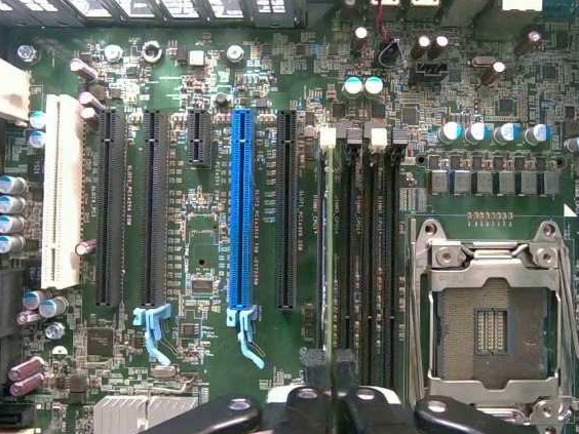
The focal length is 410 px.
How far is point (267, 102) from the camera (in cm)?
19.3
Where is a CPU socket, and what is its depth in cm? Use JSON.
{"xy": [492, 319], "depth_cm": 18.7}
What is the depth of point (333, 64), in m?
0.194
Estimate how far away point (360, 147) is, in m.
0.177
